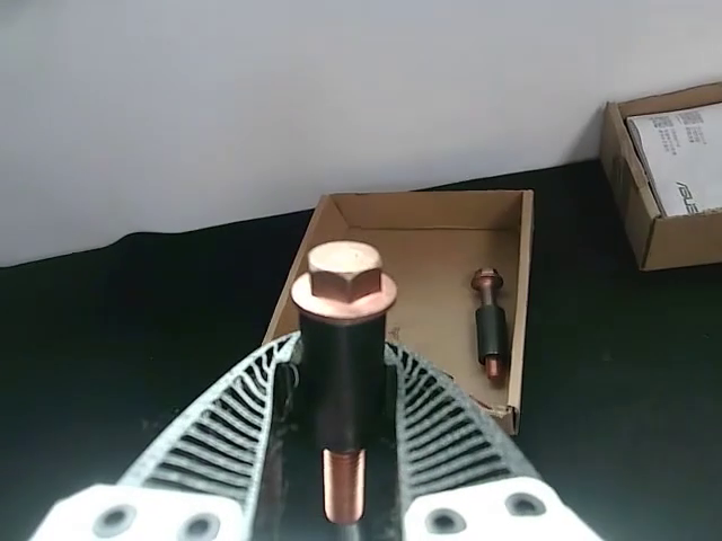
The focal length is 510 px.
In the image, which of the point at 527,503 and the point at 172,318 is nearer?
the point at 527,503

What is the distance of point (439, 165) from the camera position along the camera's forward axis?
1.350 feet

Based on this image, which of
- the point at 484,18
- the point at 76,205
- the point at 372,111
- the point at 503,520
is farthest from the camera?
the point at 76,205

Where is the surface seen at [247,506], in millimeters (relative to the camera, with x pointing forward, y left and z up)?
(79, 17, -37)

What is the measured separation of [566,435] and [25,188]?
1.572 ft

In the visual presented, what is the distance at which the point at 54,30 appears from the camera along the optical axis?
34.2 centimetres

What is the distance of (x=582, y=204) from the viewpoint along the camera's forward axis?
371 mm

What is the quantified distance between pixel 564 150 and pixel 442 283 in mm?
142

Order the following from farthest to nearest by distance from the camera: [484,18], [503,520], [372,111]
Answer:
[372,111] → [484,18] → [503,520]

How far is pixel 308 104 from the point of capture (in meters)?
0.38

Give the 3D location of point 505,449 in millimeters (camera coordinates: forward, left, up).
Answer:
(90, -26, -33)

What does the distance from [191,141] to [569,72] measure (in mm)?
284

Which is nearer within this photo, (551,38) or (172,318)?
(551,38)

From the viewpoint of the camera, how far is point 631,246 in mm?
338

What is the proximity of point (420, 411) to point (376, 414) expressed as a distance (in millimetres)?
24

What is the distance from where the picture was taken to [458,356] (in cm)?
32.4

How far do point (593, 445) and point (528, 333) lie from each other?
75 mm

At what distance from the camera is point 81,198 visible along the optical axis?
0.47 meters

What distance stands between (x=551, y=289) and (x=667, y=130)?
12.9cm

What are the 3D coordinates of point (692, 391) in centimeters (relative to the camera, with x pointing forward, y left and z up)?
(27.5, -18.0, -6.9)

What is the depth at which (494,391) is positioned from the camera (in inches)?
11.93

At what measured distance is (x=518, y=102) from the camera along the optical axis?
0.36 m

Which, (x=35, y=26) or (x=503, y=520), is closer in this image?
(x=503, y=520)
